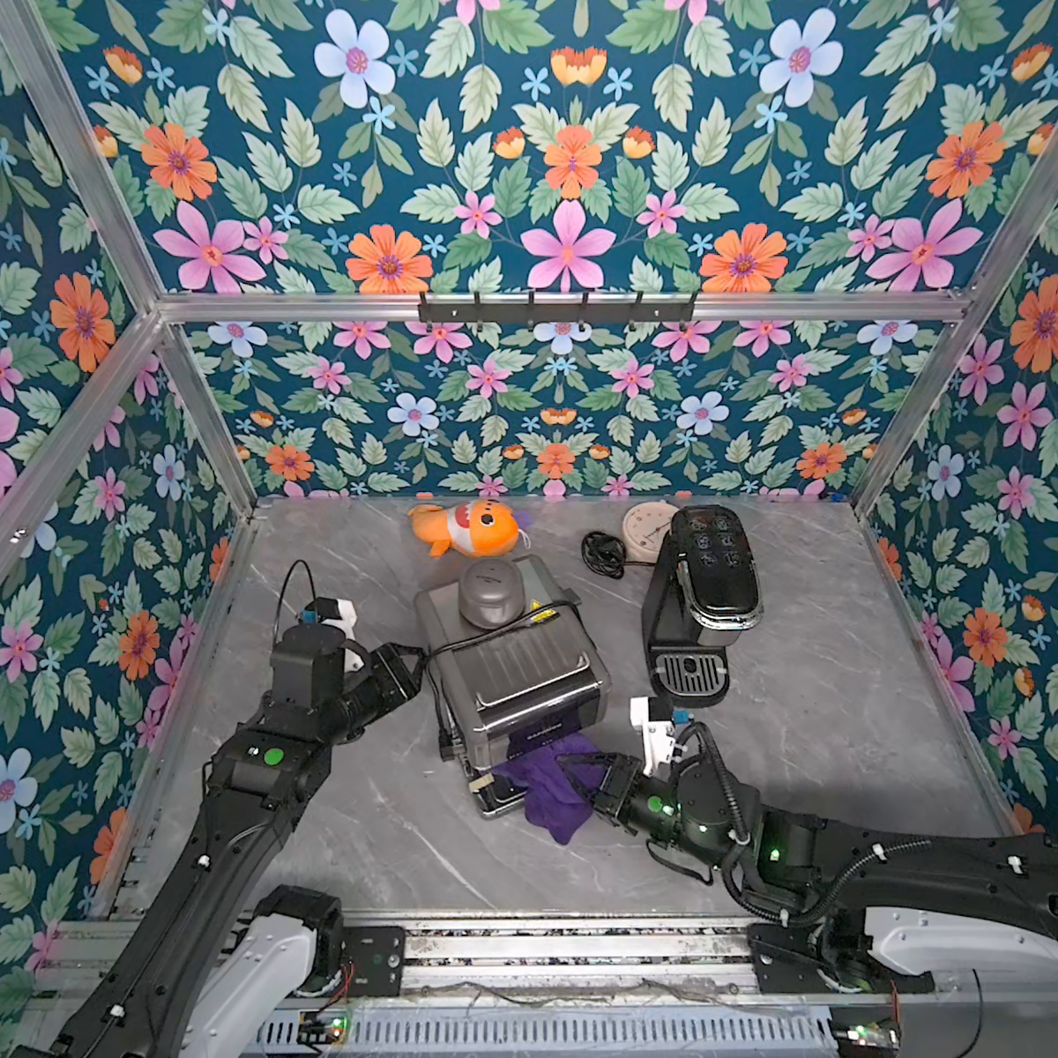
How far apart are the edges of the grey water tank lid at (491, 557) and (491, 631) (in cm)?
8.3
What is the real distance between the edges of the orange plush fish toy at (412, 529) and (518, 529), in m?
0.200
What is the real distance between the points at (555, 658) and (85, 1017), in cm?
46.7
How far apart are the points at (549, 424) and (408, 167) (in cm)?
45.2
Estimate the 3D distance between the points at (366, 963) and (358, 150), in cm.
97.4
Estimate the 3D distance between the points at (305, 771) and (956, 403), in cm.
106.9
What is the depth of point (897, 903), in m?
0.537
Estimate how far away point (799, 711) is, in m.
0.961
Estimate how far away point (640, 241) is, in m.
0.890
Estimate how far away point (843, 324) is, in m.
0.996
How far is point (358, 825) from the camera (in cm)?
85.7
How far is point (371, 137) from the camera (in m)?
0.786
